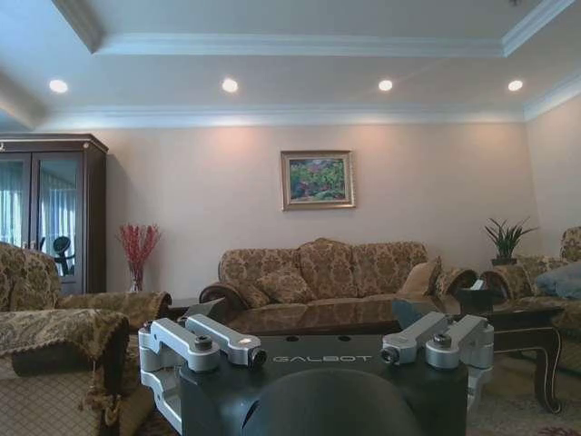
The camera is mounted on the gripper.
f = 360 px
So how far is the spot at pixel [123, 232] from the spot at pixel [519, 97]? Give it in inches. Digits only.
176.9
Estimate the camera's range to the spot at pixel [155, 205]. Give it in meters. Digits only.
3.639
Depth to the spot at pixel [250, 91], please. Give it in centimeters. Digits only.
353.1
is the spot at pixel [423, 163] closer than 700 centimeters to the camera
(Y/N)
Y
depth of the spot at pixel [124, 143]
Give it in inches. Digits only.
144.9
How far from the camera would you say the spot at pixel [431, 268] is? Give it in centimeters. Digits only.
309.0
